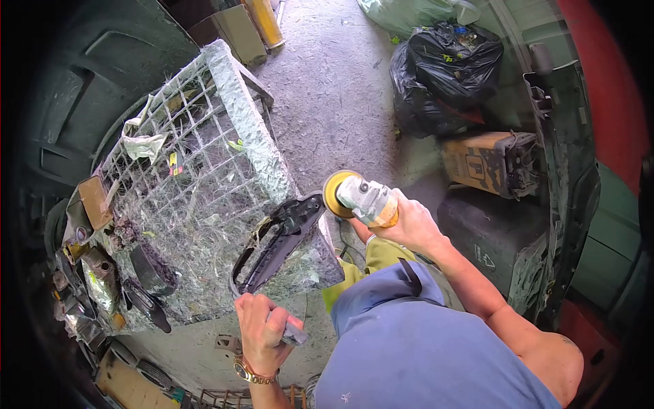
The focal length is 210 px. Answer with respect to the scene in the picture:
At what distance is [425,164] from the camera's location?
1.347m

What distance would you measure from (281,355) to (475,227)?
3.770 feet

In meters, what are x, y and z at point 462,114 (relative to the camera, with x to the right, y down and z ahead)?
(0.705, -0.497, 0.943)

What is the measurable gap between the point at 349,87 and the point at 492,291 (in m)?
1.234

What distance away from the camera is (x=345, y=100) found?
3.796ft

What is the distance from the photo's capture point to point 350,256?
4.651ft

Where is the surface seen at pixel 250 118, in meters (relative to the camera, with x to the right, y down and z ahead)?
(-0.161, -0.157, 0.343)

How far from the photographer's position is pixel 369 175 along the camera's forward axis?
4.268ft

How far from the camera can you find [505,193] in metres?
0.820

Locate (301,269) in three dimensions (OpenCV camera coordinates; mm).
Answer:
(-80, 149, 452)

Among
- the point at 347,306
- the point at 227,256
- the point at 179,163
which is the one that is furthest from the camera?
the point at 347,306

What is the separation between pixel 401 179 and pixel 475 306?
113.8cm

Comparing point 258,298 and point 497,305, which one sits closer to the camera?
point 258,298

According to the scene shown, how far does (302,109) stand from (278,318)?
1.159 metres

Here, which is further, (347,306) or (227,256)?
(347,306)

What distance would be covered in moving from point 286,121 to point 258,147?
0.868 m

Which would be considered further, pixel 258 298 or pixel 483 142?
pixel 483 142

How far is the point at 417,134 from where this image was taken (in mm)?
1210

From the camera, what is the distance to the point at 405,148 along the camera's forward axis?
1297mm

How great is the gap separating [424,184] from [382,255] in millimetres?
897

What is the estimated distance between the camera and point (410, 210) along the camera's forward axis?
1.109ft

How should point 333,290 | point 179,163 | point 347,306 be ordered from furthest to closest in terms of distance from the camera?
1. point 333,290
2. point 347,306
3. point 179,163

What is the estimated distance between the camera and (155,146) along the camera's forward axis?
0.347 m
